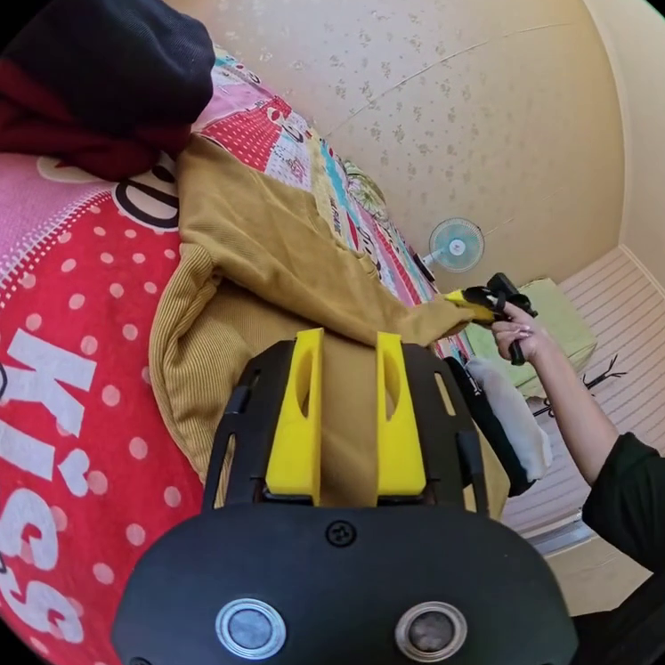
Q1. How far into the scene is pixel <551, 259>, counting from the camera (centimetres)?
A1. Looks like 199.1 centimetres.

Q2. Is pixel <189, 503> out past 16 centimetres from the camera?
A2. No

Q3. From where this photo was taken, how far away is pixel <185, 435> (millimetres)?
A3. About 94 millimetres.

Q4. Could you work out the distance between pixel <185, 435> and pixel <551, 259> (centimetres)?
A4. Somewhere around 317.8 centimetres.

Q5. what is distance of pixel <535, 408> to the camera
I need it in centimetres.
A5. Approximately 194.3 centimetres.

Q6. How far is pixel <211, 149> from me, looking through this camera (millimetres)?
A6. 187 millimetres.

